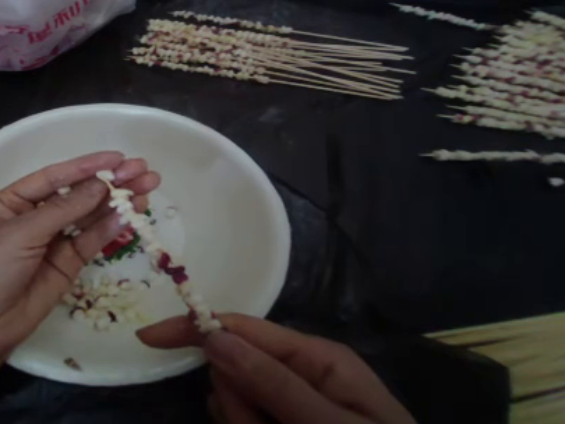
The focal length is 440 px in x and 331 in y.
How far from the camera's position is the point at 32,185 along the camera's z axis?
0.712 feet

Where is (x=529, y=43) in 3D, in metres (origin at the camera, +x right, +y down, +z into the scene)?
(0.224, -0.213, 0.493)

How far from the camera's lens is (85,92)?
36.7cm

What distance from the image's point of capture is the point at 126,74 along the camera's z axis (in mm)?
386

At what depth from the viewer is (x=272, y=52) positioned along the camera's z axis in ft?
1.406

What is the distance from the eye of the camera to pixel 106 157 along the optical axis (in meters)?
0.225

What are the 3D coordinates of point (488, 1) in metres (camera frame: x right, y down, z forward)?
(0.224, -0.304, 0.543)

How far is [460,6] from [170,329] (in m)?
0.540

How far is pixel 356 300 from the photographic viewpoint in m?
0.344

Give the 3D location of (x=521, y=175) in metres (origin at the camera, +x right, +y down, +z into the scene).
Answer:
(0.170, -0.046, 0.437)

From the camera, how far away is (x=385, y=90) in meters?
0.444

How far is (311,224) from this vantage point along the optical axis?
1.193ft

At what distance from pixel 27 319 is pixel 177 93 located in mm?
282

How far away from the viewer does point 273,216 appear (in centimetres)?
29.4
